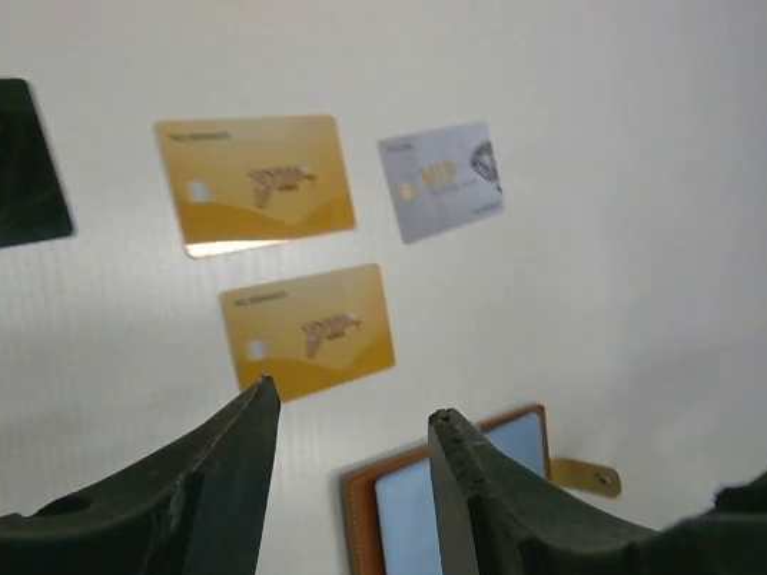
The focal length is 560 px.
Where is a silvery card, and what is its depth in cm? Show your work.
Pixel: (441, 170)
Opposite edges: (431, 130), (455, 226)
Span in pixels = √((455 − 431)² + (226 − 130)²) = 99 px
Physical span ≈ 5.3 cm
Depth = focal length × physical span / span in pixels = 560 × 5.3 / 99 = 30.0 cm
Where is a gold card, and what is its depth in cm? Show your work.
Pixel: (311, 332)
Opposite edges: (299, 277), (320, 390)
Span in pixels = √((320 − 299)² + (390 − 277)²) = 115 px
Physical span ≈ 5.3 cm
Depth = focal length × physical span / span in pixels = 560 × 5.3 / 115 = 25.8 cm
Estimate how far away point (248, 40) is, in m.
0.237
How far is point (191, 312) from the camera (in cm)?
22.5
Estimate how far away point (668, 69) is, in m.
0.466
